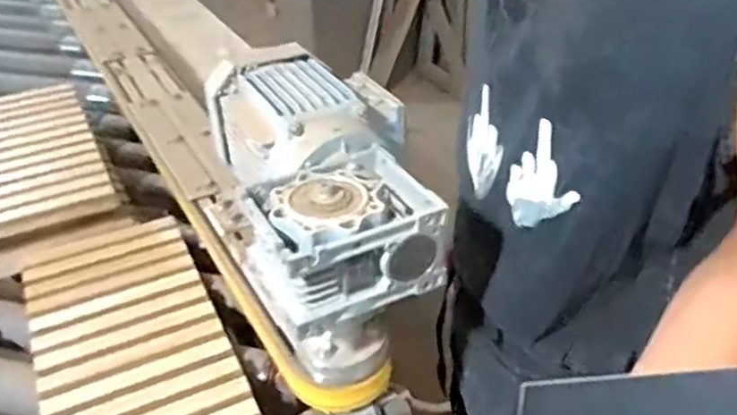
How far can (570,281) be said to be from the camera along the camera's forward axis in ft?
1.887

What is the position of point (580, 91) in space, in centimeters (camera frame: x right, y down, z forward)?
(16.8, -9.1, 52.6)

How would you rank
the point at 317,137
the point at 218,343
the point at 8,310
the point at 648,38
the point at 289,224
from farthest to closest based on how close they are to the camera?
the point at 8,310
the point at 218,343
the point at 317,137
the point at 289,224
the point at 648,38

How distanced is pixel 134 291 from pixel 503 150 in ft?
1.489

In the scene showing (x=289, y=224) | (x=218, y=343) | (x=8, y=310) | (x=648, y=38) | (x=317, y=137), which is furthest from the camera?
(x=8, y=310)

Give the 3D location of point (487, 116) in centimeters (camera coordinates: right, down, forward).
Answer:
(11.7, -8.9, 65.9)

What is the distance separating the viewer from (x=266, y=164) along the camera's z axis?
26.30 inches

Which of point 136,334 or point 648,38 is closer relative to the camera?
point 648,38

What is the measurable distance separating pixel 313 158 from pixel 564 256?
242mm

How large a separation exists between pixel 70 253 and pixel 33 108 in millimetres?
304

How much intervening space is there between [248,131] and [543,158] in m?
0.302

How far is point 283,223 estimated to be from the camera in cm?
53.9

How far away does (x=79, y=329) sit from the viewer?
2.454ft

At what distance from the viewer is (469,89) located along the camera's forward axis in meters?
0.689

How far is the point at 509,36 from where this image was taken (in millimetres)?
599

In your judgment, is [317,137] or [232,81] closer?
[317,137]

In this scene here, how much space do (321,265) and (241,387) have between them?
0.210m

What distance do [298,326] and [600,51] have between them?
0.319 meters

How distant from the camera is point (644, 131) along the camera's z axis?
1.670 ft

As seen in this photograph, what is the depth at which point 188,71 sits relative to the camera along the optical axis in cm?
127.8

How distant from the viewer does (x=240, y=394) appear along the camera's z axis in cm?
65.7

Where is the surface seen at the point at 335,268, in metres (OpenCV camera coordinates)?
(-0.025, 0.049, 0.545)

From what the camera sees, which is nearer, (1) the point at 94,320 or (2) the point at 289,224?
(2) the point at 289,224
